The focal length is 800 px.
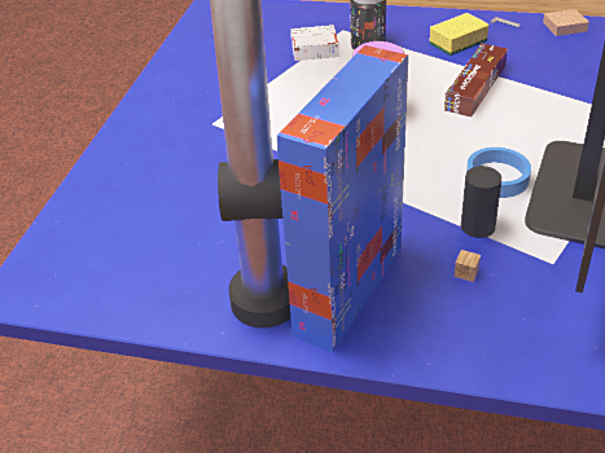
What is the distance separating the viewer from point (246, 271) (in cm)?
95.4

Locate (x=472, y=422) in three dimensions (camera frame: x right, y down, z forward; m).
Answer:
(0.365, 0.420, 1.762)

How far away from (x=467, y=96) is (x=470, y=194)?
29.4cm

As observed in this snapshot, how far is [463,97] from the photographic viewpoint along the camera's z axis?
50.71 inches

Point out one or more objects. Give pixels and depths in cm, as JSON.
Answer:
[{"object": "sponge", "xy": [459, 34], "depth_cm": 144.3}, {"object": "cube", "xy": [467, 265], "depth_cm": 101.8}]

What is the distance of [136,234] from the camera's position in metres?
1.13

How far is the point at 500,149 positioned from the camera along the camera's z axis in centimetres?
119.7

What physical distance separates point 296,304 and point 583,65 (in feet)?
2.60

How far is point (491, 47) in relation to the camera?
4.596ft

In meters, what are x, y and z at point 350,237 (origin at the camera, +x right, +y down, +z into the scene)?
(0.053, 0.012, 0.891)

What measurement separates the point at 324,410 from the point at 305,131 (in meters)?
1.14

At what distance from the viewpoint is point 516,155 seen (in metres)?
1.19

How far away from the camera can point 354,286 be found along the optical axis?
95.4 cm

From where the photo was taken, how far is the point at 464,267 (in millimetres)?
1022

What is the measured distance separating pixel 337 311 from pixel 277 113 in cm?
51.1
